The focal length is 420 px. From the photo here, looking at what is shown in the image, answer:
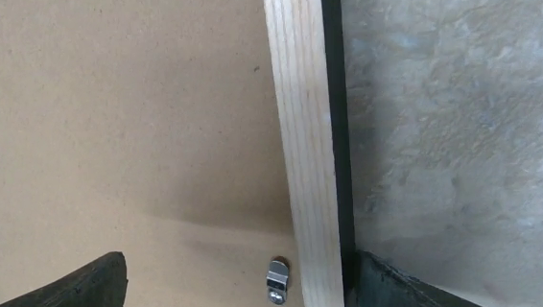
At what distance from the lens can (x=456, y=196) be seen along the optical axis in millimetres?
130

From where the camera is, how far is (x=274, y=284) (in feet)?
0.521

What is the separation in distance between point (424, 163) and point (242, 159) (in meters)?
0.058

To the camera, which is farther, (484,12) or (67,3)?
(67,3)

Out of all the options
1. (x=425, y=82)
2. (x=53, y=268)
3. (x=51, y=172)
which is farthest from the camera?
(x=53, y=268)

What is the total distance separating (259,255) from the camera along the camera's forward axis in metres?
0.158

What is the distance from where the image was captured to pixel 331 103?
118mm

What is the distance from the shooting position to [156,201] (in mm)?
166

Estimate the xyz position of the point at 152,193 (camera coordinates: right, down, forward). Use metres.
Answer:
(-0.048, 0.016, 0.165)

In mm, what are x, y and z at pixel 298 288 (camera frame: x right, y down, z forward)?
(10, 52, 157)

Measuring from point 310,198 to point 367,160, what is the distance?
2.2cm

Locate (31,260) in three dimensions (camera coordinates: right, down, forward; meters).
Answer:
(-0.135, 0.060, 0.220)

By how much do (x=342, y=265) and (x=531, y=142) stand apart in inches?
2.51

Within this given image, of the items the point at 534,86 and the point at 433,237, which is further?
the point at 433,237

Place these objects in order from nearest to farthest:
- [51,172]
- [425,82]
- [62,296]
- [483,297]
[62,296], [425,82], [483,297], [51,172]

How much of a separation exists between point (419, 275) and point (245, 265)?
6.5cm

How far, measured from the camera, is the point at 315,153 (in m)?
0.125

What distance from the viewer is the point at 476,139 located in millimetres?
121

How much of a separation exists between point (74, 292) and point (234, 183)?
67mm

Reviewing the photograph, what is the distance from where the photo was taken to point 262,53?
0.127 metres

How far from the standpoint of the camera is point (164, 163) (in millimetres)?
157

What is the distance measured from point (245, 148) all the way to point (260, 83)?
2.3cm
